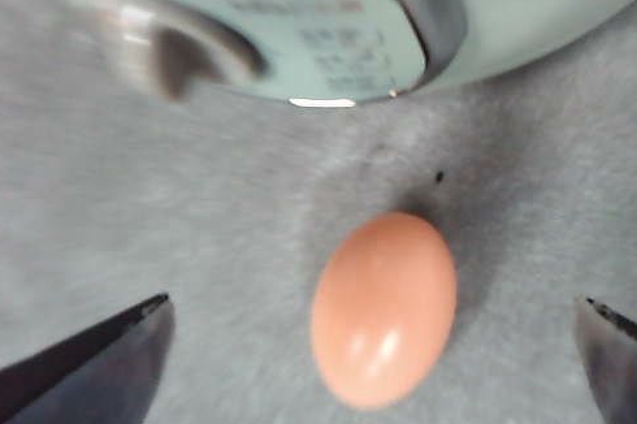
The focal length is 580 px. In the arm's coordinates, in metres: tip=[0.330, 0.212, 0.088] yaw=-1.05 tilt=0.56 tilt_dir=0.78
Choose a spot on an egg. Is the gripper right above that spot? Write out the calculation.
Egg: at (382, 306)
Going straight down, the gripper lands at: (405, 308)
Offset right in the image: about -0.006 m
Offset up in the image: about 0.001 m
Image right, in the arm's axes = (cos(yaw), sin(yaw)) = (cos(-1.05), sin(-1.05)) = (0.498, -0.867)
Image up, in the arm's axes = (-sin(yaw), cos(yaw)) = (0.867, 0.498)
Move = offset right * image right + offset up * image up = -0.006 * (0.498, -0.867) + 0.001 * (0.867, 0.498) = (-0.002, 0.006) m
Goal = tip + move = (0.330, 0.212) + (-0.002, 0.006) = (0.328, 0.218) m
Distance to move = sqrt((-0.002)^2 + 0.006^2) = 0.006 m
Lined up (within 0.02 m)? 0.006 < 0.02, so yes
